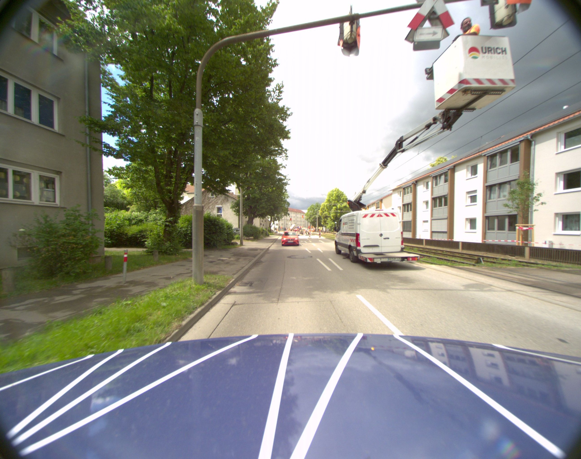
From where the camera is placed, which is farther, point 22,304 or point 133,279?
point 133,279

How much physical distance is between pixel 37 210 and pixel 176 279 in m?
5.15

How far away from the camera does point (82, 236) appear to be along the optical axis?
18.5ft

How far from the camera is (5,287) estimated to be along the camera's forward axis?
4.93 m

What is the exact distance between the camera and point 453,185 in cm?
2175

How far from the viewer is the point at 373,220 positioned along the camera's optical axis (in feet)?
27.0

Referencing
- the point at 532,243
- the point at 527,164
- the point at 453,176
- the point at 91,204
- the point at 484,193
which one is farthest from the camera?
the point at 453,176

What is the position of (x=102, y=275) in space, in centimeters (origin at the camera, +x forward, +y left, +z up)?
(615, 569, -132)

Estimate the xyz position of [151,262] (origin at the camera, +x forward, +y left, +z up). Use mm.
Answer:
(8329, 5735, -1245)

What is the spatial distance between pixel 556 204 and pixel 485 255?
654cm

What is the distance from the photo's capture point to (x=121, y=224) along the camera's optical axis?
15.0 metres

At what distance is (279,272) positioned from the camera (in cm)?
801

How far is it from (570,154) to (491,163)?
196 inches

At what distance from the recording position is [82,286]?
17.8 ft

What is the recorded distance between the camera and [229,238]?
18.0 meters

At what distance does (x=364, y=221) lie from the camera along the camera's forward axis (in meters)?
8.29

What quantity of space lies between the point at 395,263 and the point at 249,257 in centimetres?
750

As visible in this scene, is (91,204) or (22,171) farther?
(91,204)

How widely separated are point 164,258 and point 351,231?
8733mm

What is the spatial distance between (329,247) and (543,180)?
1528cm

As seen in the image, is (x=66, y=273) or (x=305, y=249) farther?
(x=305, y=249)

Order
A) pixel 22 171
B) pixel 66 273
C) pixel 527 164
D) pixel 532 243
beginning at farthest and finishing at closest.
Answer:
1. pixel 527 164
2. pixel 532 243
3. pixel 22 171
4. pixel 66 273

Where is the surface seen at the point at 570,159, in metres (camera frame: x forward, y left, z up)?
(12.63, -17.25, 4.48)
